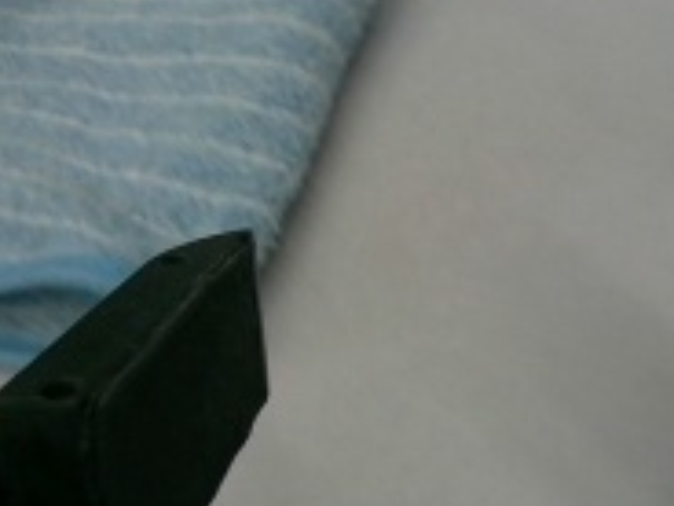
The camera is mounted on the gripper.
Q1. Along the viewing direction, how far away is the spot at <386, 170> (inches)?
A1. 8.4 in

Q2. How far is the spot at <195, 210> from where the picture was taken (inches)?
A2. 8.4 in

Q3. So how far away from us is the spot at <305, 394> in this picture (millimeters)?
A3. 183 mm

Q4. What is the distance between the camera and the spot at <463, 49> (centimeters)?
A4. 23.0 cm

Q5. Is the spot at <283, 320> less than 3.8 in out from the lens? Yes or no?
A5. No

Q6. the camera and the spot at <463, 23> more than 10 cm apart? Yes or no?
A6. Yes

